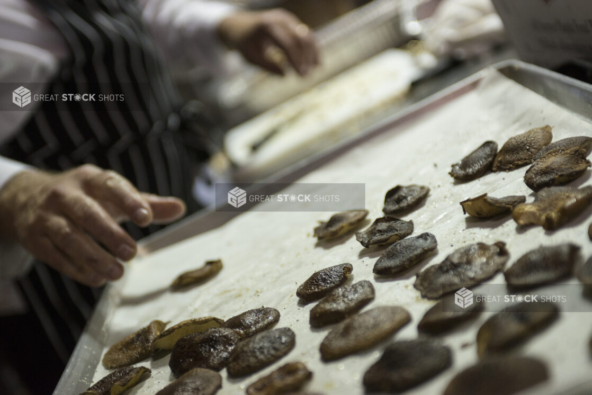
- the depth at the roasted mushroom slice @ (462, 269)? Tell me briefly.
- The depth of the roasted mushroom slice @ (462, 269) is 49.9 centimetres.
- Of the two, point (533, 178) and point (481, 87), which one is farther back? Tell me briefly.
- Between point (533, 178) and point (481, 87), the greater distance from the camera belongs to point (481, 87).
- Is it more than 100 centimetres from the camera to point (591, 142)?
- Nope.
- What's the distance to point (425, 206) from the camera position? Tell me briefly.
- Point (425, 206) appears at a camera distance of 61.0 centimetres.
